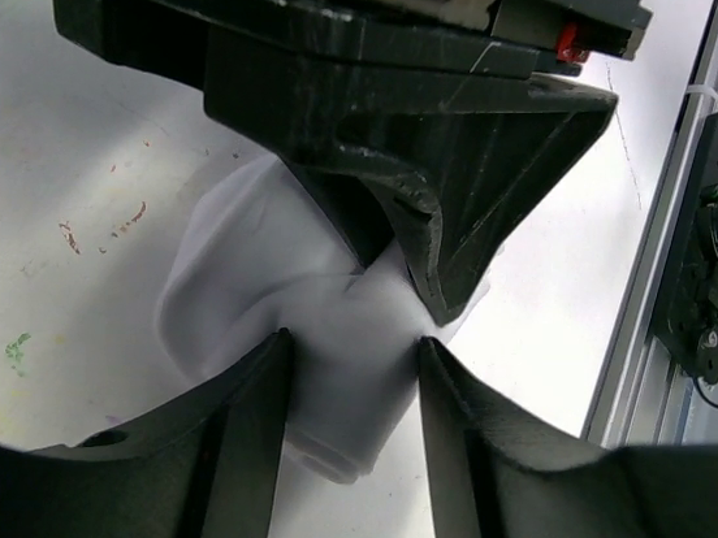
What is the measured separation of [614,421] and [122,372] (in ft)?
0.773

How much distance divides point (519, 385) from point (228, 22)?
8.01 inches

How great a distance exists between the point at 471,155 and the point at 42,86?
0.381ft

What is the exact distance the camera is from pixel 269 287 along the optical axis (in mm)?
138

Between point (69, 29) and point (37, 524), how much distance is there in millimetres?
80

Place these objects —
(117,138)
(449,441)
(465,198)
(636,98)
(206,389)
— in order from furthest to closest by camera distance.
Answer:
(636,98), (117,138), (465,198), (206,389), (449,441)

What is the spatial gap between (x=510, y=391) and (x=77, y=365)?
0.163 m

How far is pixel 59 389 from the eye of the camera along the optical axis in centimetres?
13.1

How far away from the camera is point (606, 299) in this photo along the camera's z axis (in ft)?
0.893

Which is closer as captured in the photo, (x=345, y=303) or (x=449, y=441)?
(x=449, y=441)

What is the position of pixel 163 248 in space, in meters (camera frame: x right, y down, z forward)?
(-0.057, -0.006, 0.151)

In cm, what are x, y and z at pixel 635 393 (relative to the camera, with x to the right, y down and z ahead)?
(15.2, 6.8, 27.1)

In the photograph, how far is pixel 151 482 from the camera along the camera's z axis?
0.176ft

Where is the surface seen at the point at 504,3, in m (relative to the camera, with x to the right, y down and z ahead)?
(0.023, -0.042, 0.080)

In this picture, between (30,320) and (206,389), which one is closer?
(206,389)

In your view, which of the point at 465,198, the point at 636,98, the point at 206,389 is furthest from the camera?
the point at 636,98

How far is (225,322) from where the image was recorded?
0.450 ft

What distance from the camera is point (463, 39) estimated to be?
0.213 ft

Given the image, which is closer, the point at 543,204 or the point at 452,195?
the point at 452,195

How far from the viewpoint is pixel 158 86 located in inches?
6.18

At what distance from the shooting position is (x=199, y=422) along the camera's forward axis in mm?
82

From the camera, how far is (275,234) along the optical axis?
135 mm

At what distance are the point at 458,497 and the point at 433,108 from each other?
0.051 metres
